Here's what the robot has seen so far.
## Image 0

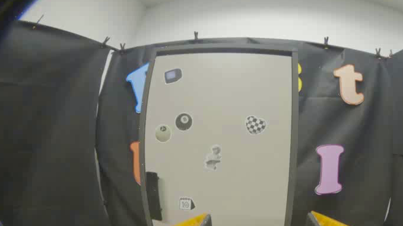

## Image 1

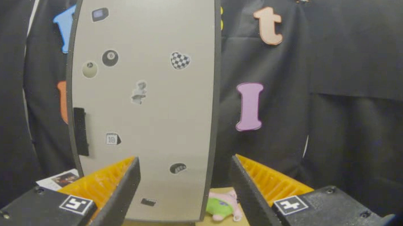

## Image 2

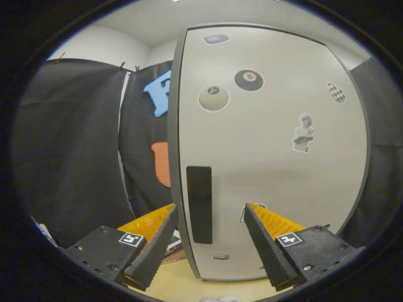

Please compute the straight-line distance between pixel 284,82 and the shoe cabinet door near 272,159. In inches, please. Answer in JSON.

{"result_in": 5.2}

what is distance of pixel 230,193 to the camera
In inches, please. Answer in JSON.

{"result_in": 7.3}

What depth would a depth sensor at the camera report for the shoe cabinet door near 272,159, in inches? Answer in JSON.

{"result_in": 6.5}

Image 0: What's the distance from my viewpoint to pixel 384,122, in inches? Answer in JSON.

{"result_in": 27.7}

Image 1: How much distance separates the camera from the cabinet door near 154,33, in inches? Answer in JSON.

{"result_in": 15.0}

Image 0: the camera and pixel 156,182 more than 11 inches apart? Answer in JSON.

{"result": true}

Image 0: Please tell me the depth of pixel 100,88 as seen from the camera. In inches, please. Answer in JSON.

{"result_in": 46.7}

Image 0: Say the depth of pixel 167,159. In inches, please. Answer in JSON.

{"result_in": 17.4}

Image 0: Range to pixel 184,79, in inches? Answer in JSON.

{"result_in": 18.6}

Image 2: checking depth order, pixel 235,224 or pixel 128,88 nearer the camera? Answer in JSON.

{"result": "pixel 235,224"}

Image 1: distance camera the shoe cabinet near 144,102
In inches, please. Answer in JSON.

{"result_in": 16.2}

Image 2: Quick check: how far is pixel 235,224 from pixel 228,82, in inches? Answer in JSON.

{"result_in": 9.8}

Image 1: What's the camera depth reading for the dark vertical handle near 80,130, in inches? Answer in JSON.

{"result_in": 15.4}

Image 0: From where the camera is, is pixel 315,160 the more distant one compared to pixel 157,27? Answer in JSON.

{"result": false}

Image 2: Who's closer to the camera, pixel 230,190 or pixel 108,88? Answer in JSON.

{"result": "pixel 230,190"}

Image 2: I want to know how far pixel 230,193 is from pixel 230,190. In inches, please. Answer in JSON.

{"result_in": 0.2}

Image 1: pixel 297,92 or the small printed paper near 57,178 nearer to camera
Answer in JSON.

{"result": "small printed paper near 57,178"}

